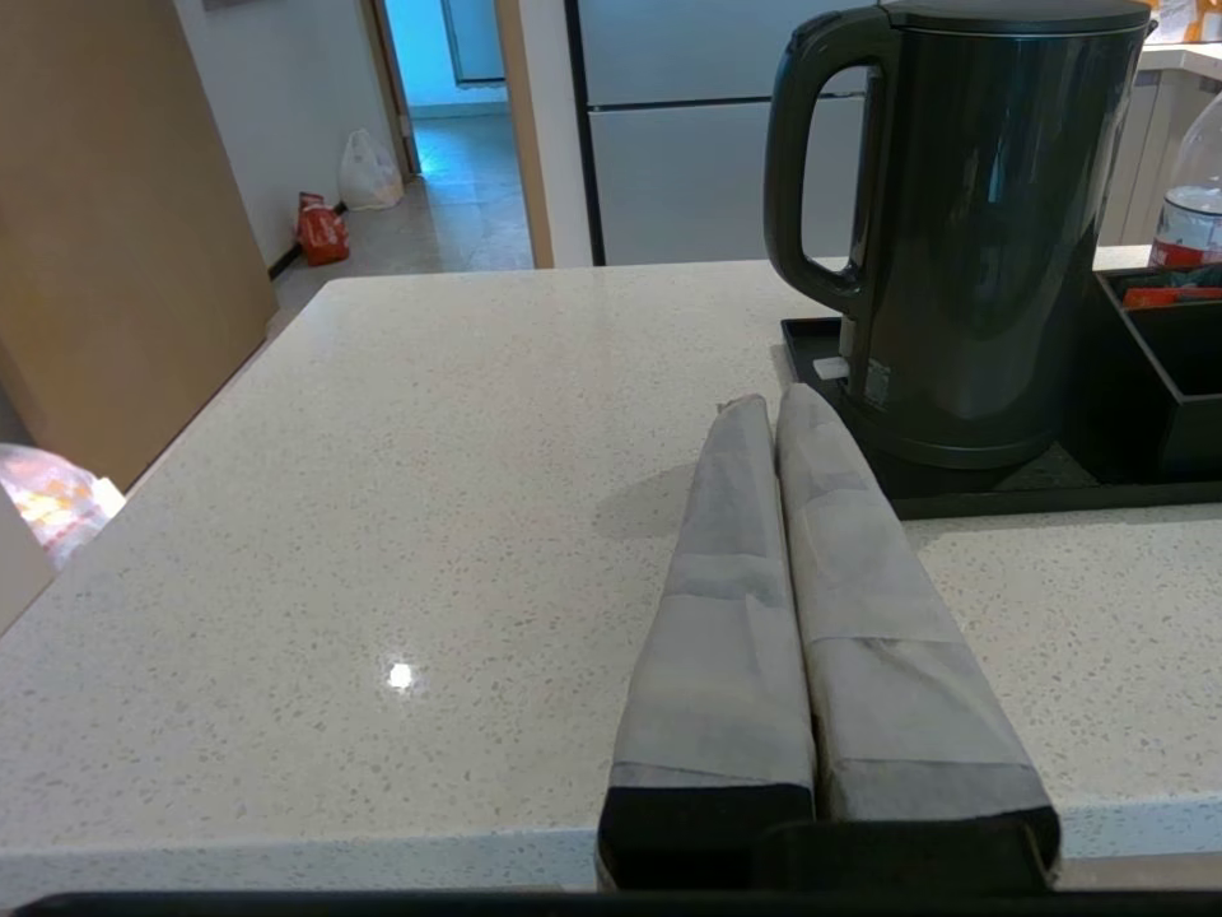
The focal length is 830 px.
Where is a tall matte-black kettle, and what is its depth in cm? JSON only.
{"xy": [997, 91], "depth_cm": 39.1}
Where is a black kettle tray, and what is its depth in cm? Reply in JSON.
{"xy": [1054, 485], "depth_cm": 47.5}
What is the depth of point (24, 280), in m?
1.795
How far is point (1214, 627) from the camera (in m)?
0.398
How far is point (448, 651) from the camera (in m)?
0.399
